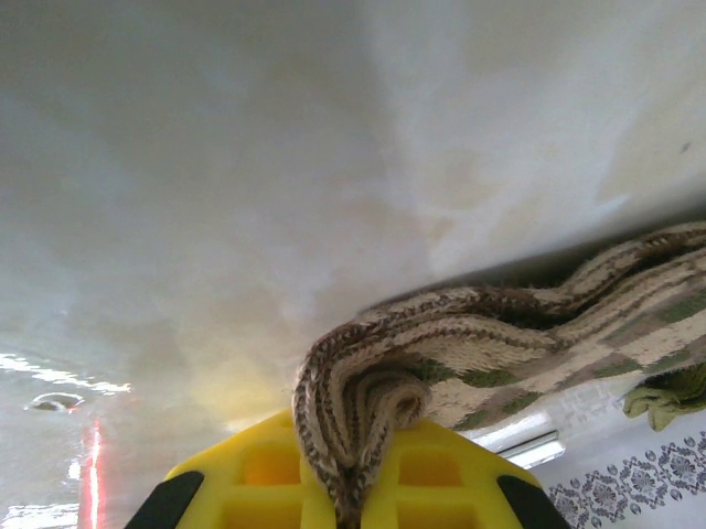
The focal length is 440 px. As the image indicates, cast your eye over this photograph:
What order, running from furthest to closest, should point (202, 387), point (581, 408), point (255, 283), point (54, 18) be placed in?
1. point (581, 408)
2. point (202, 387)
3. point (255, 283)
4. point (54, 18)

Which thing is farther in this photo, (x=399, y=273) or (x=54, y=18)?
(x=399, y=273)

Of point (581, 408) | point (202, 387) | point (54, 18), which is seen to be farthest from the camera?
point (581, 408)

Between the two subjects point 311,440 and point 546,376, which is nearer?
point 311,440

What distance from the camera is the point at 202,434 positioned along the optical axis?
3.87 inches

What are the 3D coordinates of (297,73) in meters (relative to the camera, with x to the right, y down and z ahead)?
(-0.004, -0.016, 0.035)

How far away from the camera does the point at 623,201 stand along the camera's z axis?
0.068m

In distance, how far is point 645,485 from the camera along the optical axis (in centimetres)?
64.4

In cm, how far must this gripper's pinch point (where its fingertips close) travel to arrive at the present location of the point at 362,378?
2.2

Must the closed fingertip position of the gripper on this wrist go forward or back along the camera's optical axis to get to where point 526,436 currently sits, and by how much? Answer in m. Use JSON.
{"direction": "forward", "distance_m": 0.214}

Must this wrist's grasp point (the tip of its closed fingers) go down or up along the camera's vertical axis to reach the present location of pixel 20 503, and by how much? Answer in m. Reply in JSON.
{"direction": "down", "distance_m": 0.021}

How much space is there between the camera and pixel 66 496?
0.106 metres

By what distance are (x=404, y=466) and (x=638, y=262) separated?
0.055 metres

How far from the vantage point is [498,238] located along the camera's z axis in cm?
6.6

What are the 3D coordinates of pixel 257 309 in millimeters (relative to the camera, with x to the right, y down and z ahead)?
(-13, 6, 62)

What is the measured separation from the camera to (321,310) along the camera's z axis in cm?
6.8

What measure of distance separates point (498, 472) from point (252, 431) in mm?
41

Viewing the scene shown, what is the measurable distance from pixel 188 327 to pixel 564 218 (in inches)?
2.31

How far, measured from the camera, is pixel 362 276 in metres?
0.063

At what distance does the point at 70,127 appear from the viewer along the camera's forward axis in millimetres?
33

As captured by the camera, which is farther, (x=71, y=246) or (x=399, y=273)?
(x=399, y=273)

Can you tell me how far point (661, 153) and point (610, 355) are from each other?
0.166ft

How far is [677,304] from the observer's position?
81mm

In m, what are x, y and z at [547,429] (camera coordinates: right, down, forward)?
(0.143, 0.114, 0.305)

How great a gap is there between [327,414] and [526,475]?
0.031m

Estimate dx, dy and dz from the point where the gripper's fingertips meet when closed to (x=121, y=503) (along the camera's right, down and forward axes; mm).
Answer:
(-67, 35, 33)
